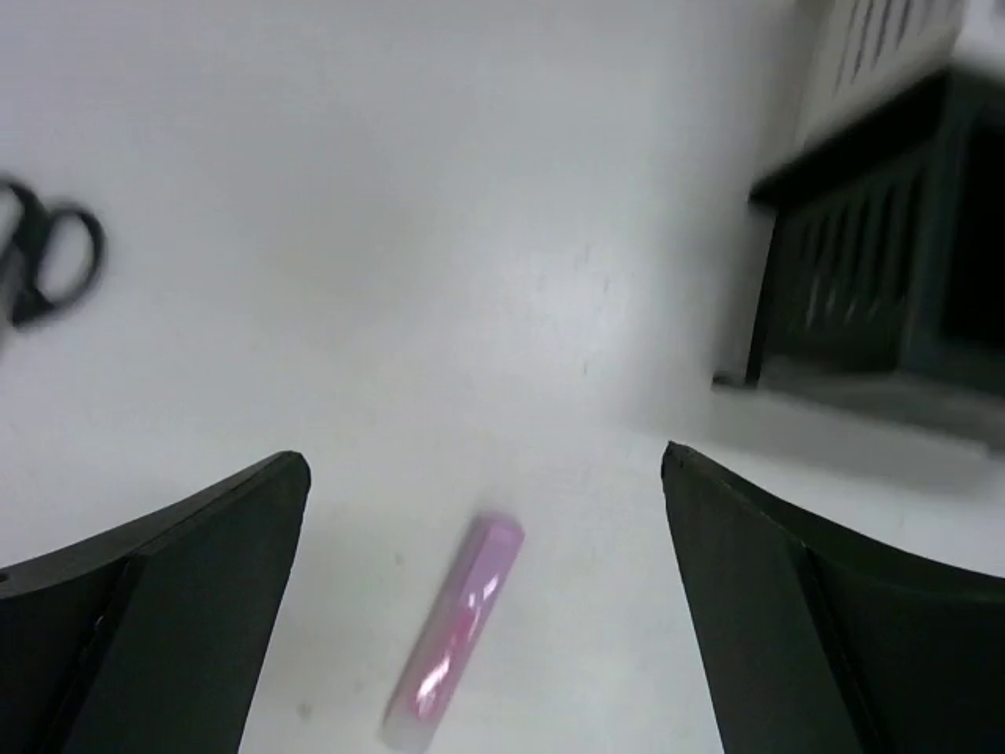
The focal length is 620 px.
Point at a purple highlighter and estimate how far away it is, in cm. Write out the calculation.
Location: (454, 654)
Edge pixels: (426, 621), (476, 643)
Span in pixels = √((476 - 426)² + (643 - 621)²) = 55 px
Physical span ≈ 2.7 cm
Depth = focal length × physical span / span in pixels = 620 × 2.7 / 55 = 30.4 cm
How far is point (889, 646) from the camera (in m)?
0.061
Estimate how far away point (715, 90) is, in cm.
33.6
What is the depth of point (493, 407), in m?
0.310
